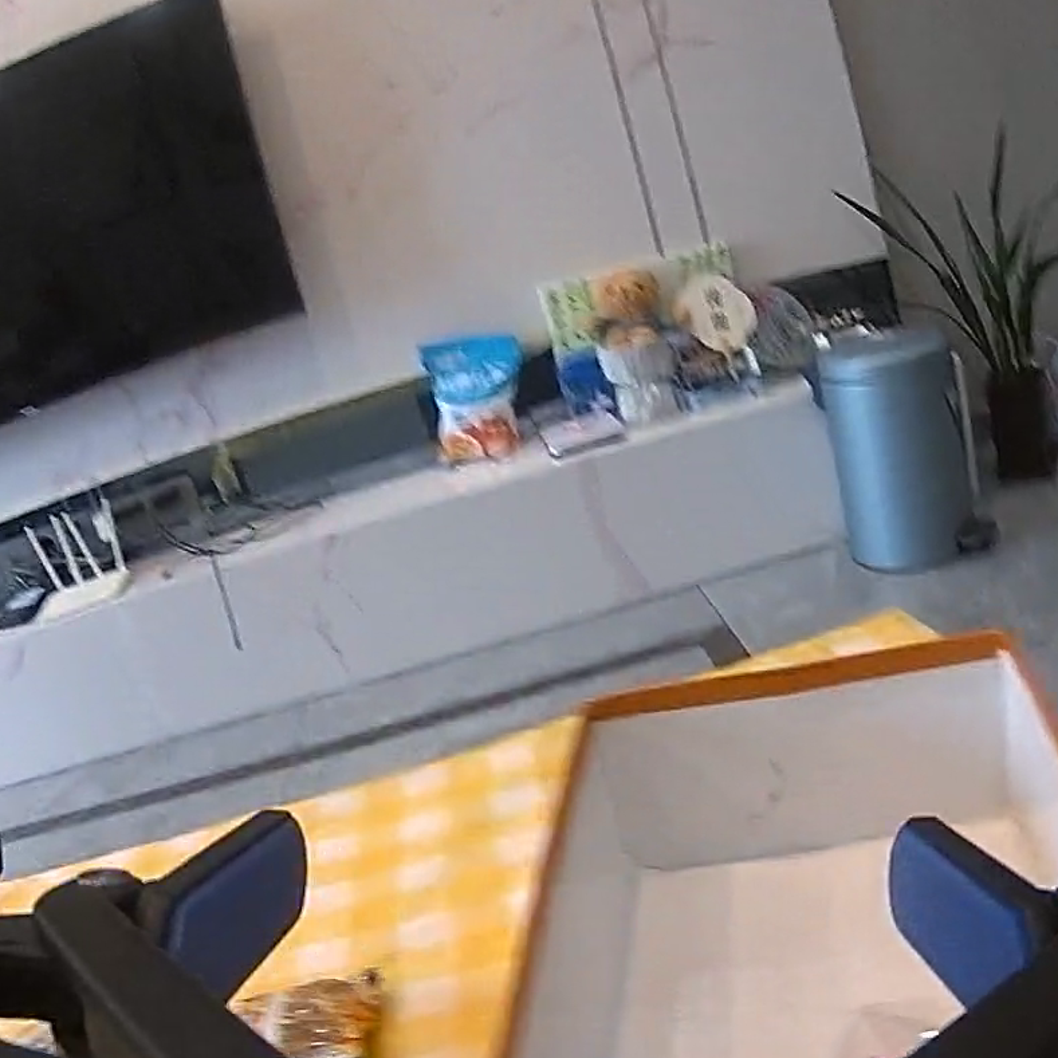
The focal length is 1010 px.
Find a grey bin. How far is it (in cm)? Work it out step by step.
Location: (888, 388)
Endpoints: (876, 333), (923, 569)
Apparent size = √((923 - 876)² + (569 - 333)²) = 241 px
Physical size ≈ 42.5 cm
Depth = focal length · physical size / apparent size = 1010 · 42.5 / 241 = 178.1 cm
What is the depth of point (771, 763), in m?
0.496
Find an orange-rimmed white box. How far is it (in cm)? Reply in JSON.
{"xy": [710, 915], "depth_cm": 48.8}
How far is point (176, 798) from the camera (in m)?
1.632
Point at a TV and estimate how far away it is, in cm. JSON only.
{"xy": [77, 219], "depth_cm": 163.8}
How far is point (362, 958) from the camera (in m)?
0.520
